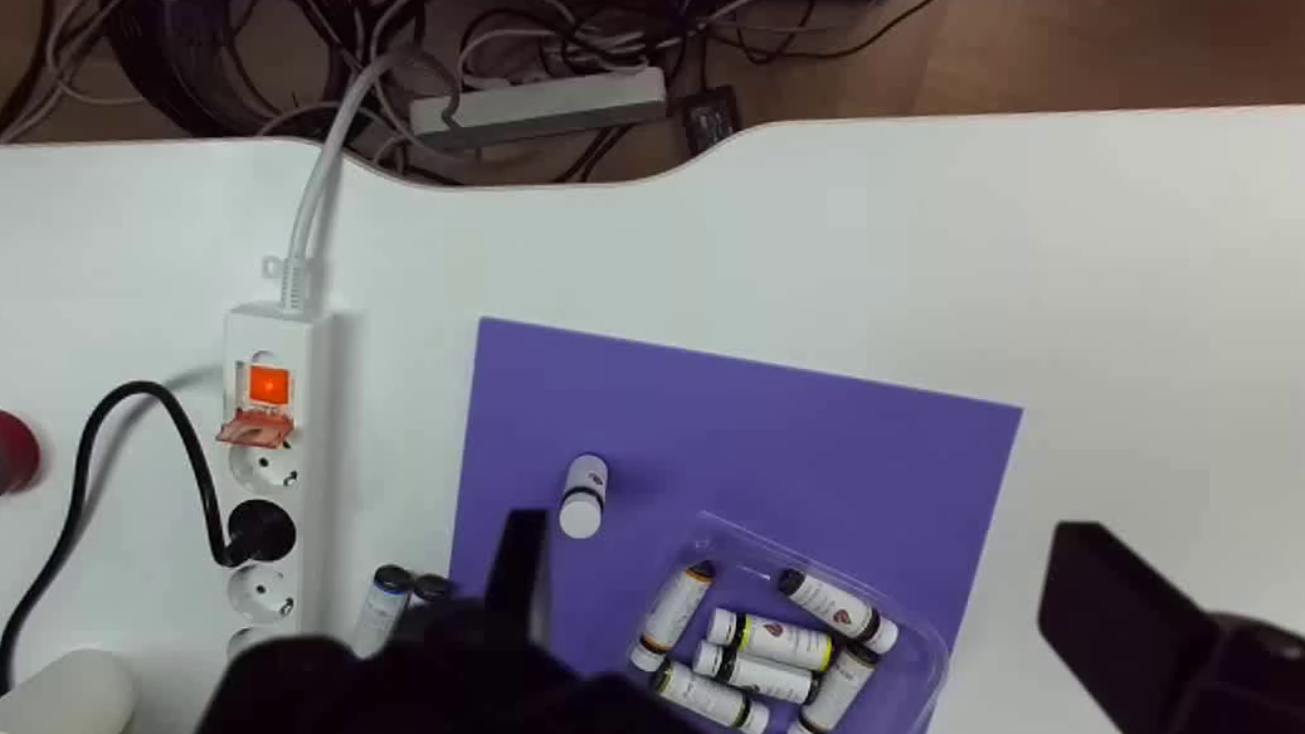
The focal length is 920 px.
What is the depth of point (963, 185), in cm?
51.1
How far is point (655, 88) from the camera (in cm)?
125.6
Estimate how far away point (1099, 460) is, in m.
0.557
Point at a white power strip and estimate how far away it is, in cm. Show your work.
Location: (600, 101)
Edge pixels: (412, 127), (666, 92)
Size in pixels = sqrt((666 - 412)^2 + (127 - 92)^2) = 256 px
Physical size: about 35.5 cm
Distance from the camera = focal length * physical size / size in pixels = 920 * 35.5 / 256 = 127.6 cm
